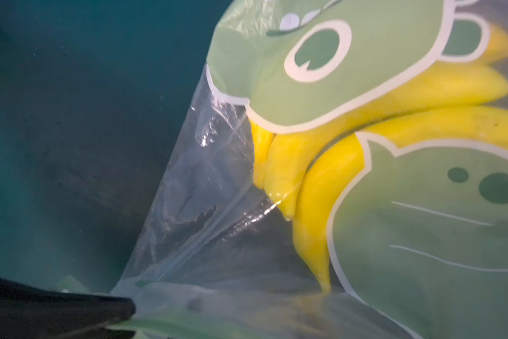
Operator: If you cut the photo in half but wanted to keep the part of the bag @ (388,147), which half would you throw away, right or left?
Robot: left
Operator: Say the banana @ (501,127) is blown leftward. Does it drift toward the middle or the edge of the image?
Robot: the middle
